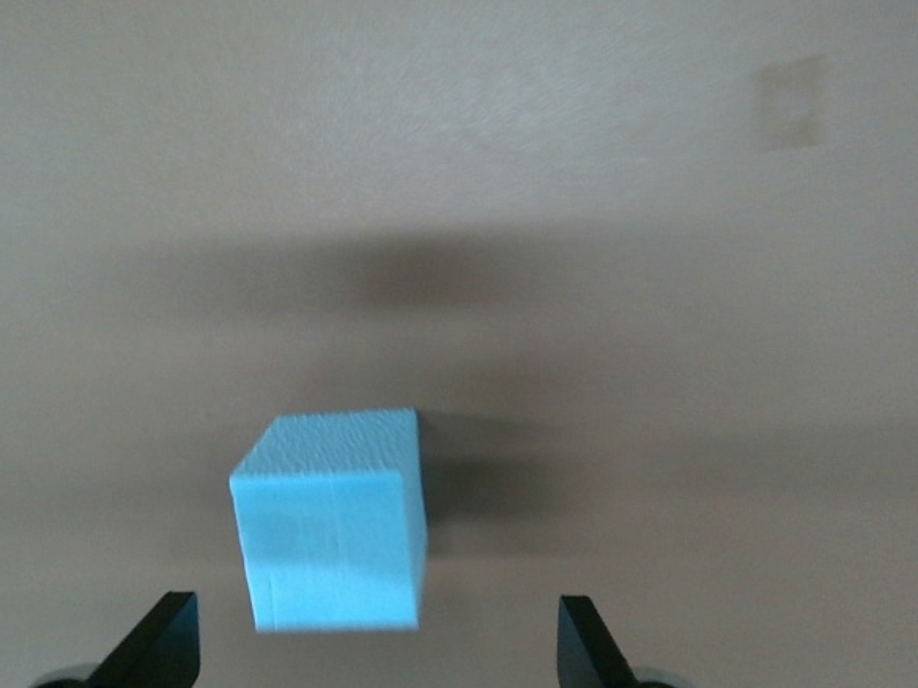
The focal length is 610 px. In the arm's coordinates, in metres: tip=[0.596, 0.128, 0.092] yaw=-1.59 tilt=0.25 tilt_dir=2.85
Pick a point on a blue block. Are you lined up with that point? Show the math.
Blue block: at (333, 520)
Where the gripper would land: (398, 512)
Gap right in the picture ≈ -0.023 m
Gap up in the picture ≈ -0.003 m
Picture right, in the arm's axes = (cos(yaw), sin(yaw)) = (cos(-1.59), sin(-1.59)) = (-0.019, -1.000)
Picture up, in the arm's axes = (-sin(yaw), cos(yaw)) = (1.000, -0.019)
Move = gap right * picture right + gap up * picture up = -0.023 * (-0.019, -1.000) + (-0.003) * (1.000, -0.019) = (-0.003, 0.023) m
New position = tip + move = (0.596, 0.128) + (-0.003, 0.023) = (0.593, 0.151) m
Length of the move = sqrt((-0.003)^2 + 0.023^2) = 0.023 m
Lined up (within 0.02 m)? 0.023 >= 0.02, so no
